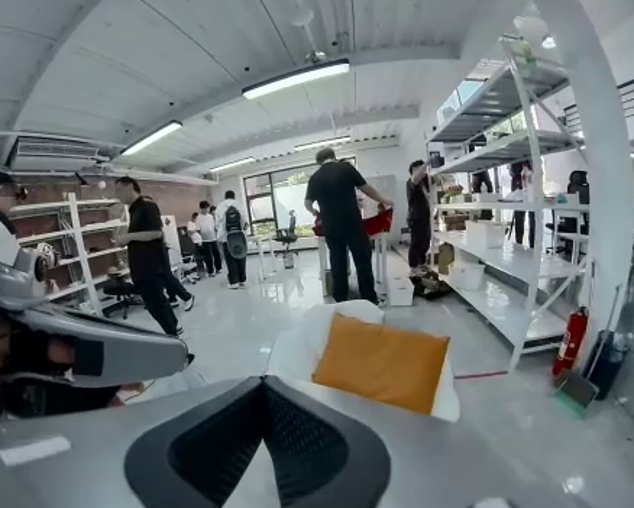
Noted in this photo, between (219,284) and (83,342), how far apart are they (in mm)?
4097

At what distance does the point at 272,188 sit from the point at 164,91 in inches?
151.72

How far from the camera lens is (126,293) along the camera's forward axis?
2.368 meters

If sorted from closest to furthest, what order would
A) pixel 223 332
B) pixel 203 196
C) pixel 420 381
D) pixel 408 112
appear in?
pixel 420 381 → pixel 223 332 → pixel 408 112 → pixel 203 196

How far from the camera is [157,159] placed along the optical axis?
150.04 inches

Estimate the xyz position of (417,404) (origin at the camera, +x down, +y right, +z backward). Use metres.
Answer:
(0.560, 0.410, -0.723)

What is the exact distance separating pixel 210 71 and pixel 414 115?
3.632 meters

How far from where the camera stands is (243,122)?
3456 mm

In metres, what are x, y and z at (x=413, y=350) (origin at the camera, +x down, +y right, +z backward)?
(0.391, 0.412, -0.853)

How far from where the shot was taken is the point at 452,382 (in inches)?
31.57

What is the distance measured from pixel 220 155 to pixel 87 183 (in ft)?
9.018

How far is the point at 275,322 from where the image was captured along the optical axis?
220.3 cm

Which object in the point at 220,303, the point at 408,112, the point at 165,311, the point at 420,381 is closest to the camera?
the point at 420,381

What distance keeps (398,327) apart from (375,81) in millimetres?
3509

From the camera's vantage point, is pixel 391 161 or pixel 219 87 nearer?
pixel 219 87

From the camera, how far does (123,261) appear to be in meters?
3.107

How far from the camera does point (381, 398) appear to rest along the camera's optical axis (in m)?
0.761

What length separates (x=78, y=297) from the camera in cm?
218.4

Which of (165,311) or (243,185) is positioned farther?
(243,185)

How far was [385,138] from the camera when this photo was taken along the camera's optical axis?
5.548 metres

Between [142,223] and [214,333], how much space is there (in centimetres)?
128.5

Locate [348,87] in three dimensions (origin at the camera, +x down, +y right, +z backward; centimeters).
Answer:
(-253.0, 56.9, -298.9)
